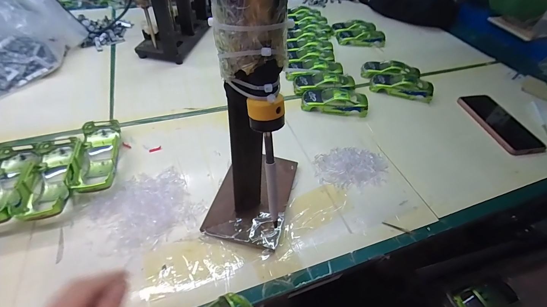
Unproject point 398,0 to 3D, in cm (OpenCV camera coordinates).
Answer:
(44.6, -54.8, 94.5)

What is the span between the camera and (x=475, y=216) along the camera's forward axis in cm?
48.1

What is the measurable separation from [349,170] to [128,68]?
511mm

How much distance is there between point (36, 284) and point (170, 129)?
0.881ft

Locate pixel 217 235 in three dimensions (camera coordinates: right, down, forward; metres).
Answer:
(-0.070, 0.103, 0.334)

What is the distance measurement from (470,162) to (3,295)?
0.643 meters

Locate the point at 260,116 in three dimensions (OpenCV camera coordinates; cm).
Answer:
(-0.9, -2.6, 19.1)

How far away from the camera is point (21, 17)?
0.490 metres

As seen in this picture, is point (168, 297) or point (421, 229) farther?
point (421, 229)

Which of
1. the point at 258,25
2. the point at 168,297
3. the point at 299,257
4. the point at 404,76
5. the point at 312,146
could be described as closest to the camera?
the point at 258,25

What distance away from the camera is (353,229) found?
0.364m

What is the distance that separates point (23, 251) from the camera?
314mm

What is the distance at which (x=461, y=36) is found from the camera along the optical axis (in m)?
0.893

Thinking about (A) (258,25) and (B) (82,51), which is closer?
(A) (258,25)

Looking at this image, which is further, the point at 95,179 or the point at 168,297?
the point at 95,179

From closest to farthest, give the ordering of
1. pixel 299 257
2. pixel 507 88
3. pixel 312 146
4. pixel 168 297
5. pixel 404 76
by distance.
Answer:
1. pixel 168 297
2. pixel 299 257
3. pixel 312 146
4. pixel 404 76
5. pixel 507 88

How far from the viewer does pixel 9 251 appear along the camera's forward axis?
0.313 meters

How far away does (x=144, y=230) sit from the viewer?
339 millimetres

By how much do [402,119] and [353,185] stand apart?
213 millimetres

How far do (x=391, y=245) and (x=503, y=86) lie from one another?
0.609 m

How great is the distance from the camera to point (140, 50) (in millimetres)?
597

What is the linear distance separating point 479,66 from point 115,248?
2.981 feet

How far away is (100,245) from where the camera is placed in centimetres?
32.5
